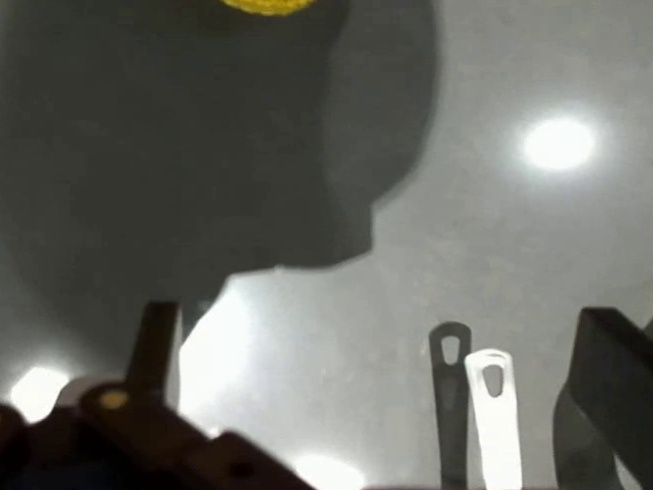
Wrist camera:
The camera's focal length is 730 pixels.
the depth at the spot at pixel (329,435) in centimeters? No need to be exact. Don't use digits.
Thirty-three centimetres

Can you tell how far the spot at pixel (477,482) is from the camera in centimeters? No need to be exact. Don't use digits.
Thirty-five centimetres

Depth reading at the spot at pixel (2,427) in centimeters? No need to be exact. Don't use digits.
Ten centimetres

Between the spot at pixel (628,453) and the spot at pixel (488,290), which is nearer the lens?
The spot at pixel (628,453)

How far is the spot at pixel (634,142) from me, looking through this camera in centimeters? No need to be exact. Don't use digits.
Thirty-six centimetres

